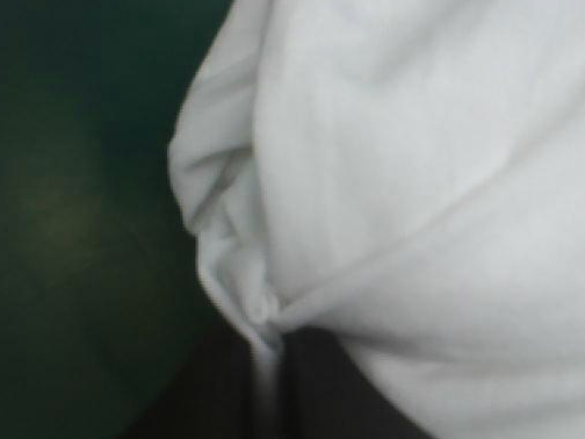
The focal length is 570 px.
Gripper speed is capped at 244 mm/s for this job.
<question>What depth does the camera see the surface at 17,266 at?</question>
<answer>The distance from the camera to the surface at 17,266 is 0.147 m.</answer>
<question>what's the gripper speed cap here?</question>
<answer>244 mm/s</answer>
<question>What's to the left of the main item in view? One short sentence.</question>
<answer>A dark green area is to the left of the white cloth.</answer>
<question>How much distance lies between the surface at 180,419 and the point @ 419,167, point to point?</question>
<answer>Going straight from the surface at 180,419 to the point @ 419,167 covers 0.065 m.</answer>
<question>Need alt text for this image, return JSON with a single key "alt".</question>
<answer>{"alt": "Blurry close-up of gathered white cloth beside a dark green surface"}</answer>
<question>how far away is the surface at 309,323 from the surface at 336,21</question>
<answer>The surface at 336,21 and the surface at 309,323 are 0.059 m apart.</answer>
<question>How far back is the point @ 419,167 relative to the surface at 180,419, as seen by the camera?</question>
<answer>Taking the surface at 180,419 as the reference, the point @ 419,167 is farther away by 0.038 m.</answer>
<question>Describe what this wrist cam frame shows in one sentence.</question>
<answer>A blurry close-up of bunched, creased white fabric against a dark green background, with a dark shape at the bottom edge.</answer>
